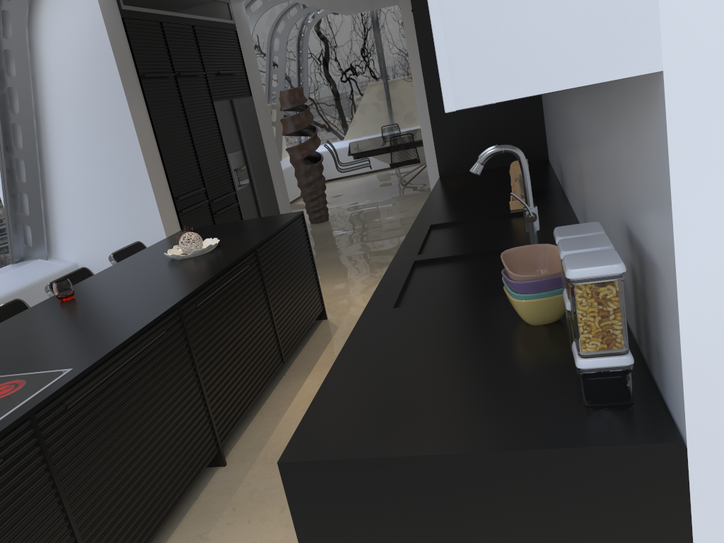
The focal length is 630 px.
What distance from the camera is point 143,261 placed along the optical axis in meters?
3.89

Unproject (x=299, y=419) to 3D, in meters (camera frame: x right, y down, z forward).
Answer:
(-0.33, 0.79, 3.35)

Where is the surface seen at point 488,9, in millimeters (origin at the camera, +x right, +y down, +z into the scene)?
(202, -419, 1002)

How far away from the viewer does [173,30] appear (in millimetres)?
5902

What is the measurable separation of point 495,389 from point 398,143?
27.6 ft

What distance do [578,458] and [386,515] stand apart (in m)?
0.42

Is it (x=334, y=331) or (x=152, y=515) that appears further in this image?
(x=334, y=331)

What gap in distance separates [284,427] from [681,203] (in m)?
2.62

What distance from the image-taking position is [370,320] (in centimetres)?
210

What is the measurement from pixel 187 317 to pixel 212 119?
4.05 meters

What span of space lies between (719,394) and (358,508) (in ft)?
2.45

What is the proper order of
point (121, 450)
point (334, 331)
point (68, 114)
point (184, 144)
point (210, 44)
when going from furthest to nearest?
1. point (210, 44)
2. point (184, 144)
3. point (68, 114)
4. point (334, 331)
5. point (121, 450)

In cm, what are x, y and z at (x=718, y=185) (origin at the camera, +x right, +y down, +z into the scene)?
(58, -14, 103)

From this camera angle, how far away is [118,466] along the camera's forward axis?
231cm

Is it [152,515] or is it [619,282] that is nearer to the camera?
[619,282]

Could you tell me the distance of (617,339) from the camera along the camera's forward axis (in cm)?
126

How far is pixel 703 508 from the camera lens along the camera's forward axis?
119 centimetres

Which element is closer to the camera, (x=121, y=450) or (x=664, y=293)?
(x=664, y=293)

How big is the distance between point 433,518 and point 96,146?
16.1 feet

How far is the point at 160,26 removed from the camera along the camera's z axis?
570 cm

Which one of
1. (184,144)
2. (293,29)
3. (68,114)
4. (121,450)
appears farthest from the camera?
(293,29)

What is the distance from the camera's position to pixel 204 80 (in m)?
6.37

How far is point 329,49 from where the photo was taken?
12216mm
